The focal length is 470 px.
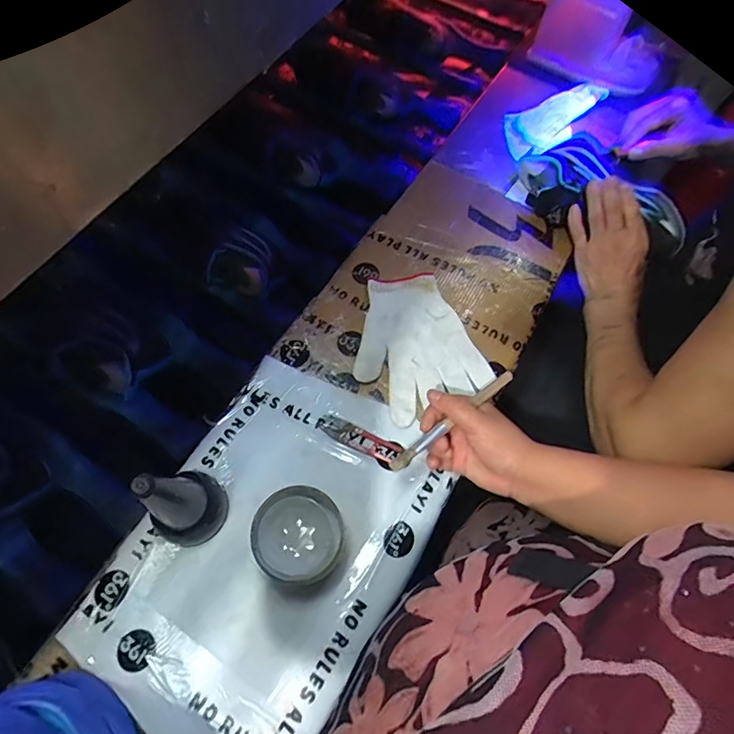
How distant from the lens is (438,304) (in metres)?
0.577

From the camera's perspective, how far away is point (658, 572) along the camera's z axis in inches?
9.28

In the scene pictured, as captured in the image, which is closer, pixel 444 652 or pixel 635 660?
pixel 635 660

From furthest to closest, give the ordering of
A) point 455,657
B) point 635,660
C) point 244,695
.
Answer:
point 244,695
point 455,657
point 635,660

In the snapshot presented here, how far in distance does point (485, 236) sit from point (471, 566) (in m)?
0.437

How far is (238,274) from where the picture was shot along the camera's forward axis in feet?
1.982

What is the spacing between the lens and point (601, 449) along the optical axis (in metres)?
0.504

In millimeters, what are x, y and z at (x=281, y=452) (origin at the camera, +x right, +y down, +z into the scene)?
(-91, 91, 498)

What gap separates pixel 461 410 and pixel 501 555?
0.437ft

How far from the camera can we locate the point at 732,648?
184 mm

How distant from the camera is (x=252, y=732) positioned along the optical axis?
39.5 centimetres

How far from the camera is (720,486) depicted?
0.364 meters

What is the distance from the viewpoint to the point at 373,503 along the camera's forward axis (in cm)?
48.0

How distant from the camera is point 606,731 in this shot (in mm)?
175

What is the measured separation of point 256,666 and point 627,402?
1.421ft

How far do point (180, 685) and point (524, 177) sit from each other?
71.0 centimetres

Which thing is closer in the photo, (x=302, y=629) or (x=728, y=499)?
(x=728, y=499)

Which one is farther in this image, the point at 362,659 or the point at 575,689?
the point at 362,659

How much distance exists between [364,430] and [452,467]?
3.92 inches

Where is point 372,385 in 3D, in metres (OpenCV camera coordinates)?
(0.006, 0.021, 0.533)

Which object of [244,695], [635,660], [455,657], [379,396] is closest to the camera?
[635,660]

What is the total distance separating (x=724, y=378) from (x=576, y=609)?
0.250 metres

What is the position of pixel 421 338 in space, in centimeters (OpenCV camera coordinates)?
(6.6, -3.4, 56.3)
